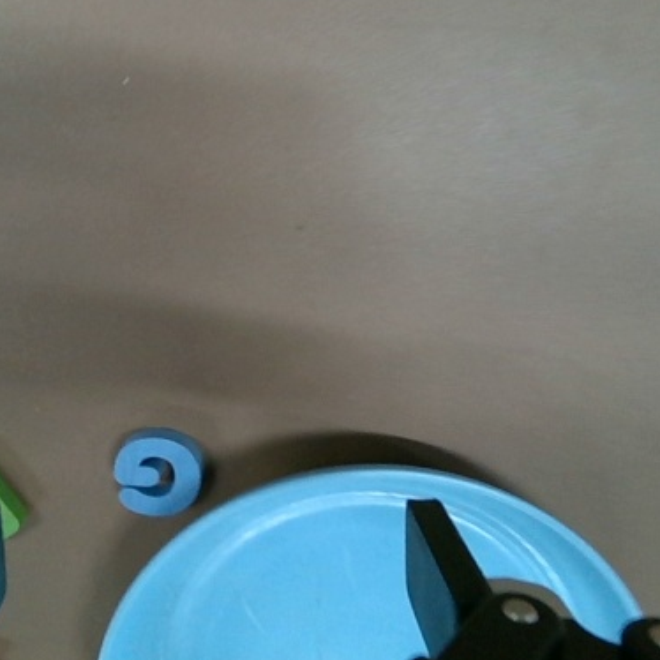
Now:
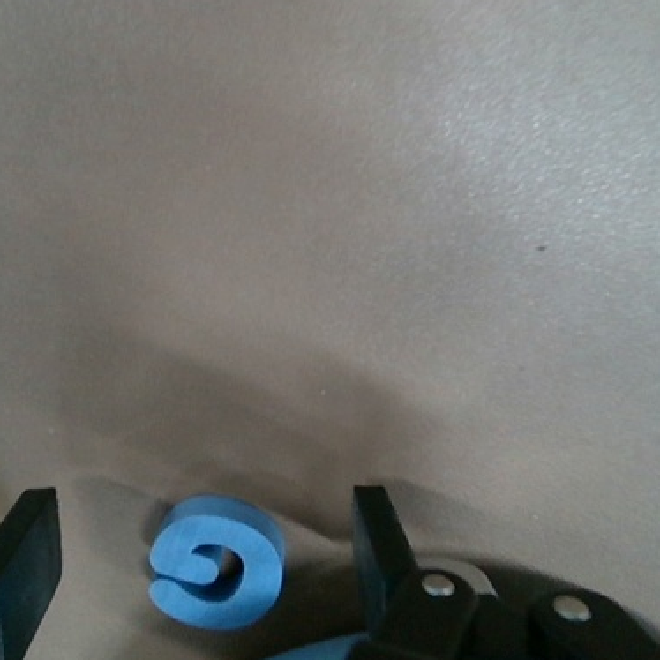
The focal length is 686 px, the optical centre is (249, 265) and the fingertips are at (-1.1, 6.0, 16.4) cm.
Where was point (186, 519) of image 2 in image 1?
[130, 444]
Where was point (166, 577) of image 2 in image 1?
[127, 486]
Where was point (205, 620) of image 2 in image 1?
[158, 510]
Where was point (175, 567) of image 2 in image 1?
[131, 478]
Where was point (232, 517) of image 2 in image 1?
[159, 437]
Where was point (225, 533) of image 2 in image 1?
[157, 448]
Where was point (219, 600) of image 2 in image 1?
[164, 495]
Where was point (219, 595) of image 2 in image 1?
[163, 491]
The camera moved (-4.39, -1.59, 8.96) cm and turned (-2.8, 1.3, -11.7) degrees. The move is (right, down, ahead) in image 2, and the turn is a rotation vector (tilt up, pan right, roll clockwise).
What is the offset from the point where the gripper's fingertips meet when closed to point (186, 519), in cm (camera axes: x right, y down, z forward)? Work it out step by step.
Match in image 1: (130, 444)
Lens distortion: small
Corrected for the turn = (130, 444) rotated by (2.8, -1.3, 11.7) degrees = (85, 380)
Parallax in y = 380 - 519 = -139 px
Pixels from centre = 380 - 265 = 115 px
Depth = (focal length * move down - pixels from centre * move ahead) / parallax = (686 * (-1.59) - 115 * 8.96) / (-139) = (-1090.74 - 1030.4) / (-139) = -2121.14 / (-139) = 15.3 cm
Right of the camera = (x - centre x) * depth / focal length = (186 - 249) * 15.3 / 686 = -1.4 cm
Down from the camera = (y - centre y) * depth / focal length = (519 - 265) * 15.3 / 686 = 5.7 cm
Offset = (right, down, depth) - fingertips = (-1.4, 5.7, 15.3) - (-1.1, 6.0, 16.4) = (-0.3, -0.3, -1.1) cm
Between the fingers? yes
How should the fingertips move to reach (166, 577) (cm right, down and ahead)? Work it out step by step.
Match in image 1: (127, 486)
Lens distortion: small
Corrected for the turn = (127, 486) rotated by (2.8, -1.3, 11.7) degrees = (74, 420)
Parallax in y = 420 - 577 = -157 px
Pixels from centre = 420 - 265 = 155 px
Depth = (focal length * move down - pixels from centre * move ahead) / parallax = (686 * (-1.59) - 155 * 8.96) / (-157) = (-1090.74 - 1388.8) / (-157) = -2479.54 / (-157) = 15.8 cm
Right of the camera = (x - centre x) * depth / focal length = (166 - 249) * 15.8 / 686 = -1.9 cm
Down from the camera = (y - centre y) * depth / focal length = (577 - 265) * 15.8 / 686 = 7.2 cm
Offset = (right, down, depth) - fingertips = (-1.9, 7.2, 15.8) - (-1.1, 6.0, 16.4) = (-0.8, 1.2, -0.6) cm
Between the fingers? maybe
